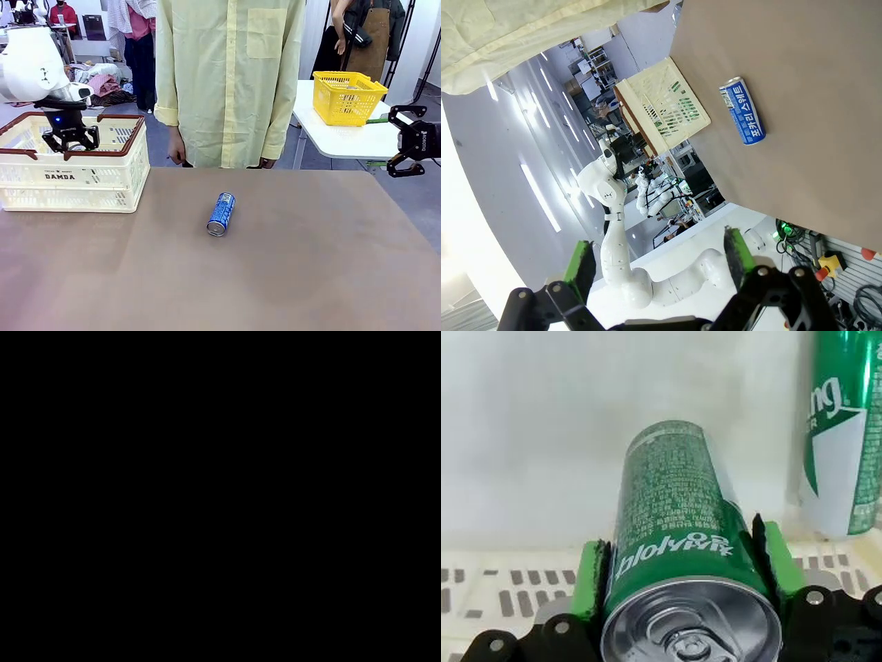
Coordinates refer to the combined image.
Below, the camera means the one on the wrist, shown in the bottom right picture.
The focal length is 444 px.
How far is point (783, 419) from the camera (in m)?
0.276
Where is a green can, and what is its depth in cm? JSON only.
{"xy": [677, 504], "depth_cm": 14.4}
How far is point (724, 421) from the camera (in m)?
0.274
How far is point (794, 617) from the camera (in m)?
0.098
